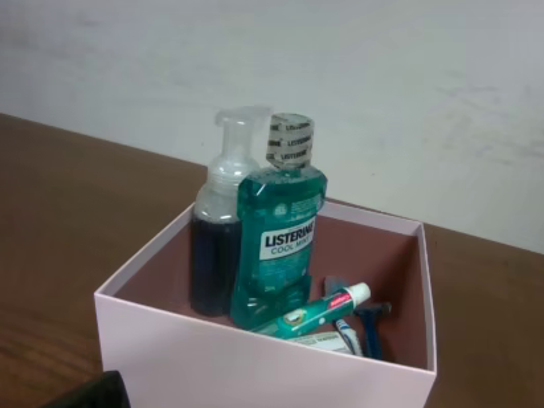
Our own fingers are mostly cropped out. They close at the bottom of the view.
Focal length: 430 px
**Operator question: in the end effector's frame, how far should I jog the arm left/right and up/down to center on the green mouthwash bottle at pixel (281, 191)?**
Left 1.6 in / down 1.0 in.

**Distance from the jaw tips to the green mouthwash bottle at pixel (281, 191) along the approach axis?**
8.6 in.

